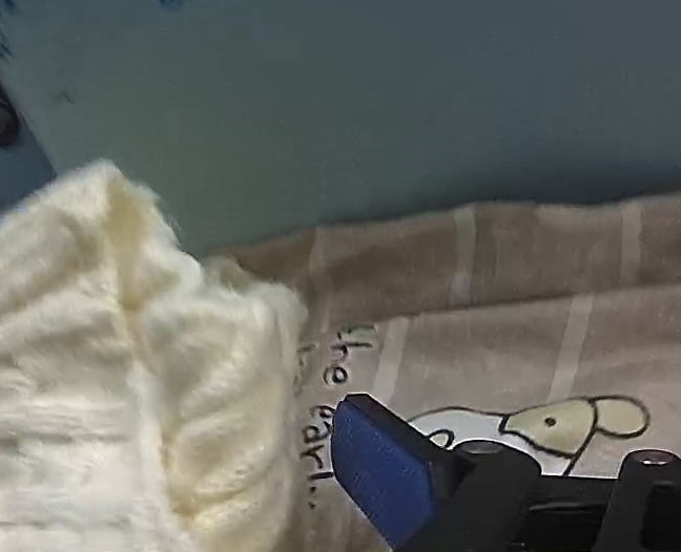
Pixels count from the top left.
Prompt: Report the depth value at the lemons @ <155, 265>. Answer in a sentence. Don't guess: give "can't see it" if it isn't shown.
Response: can't see it

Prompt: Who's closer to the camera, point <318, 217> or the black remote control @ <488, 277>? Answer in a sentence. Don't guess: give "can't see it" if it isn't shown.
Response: can't see it

Prompt: Taking 5 in as the threshold, is the sheet @ <624, 362> beyond it from the camera? Don't guess: give "can't see it" if it isn't shown.
Response: Yes.

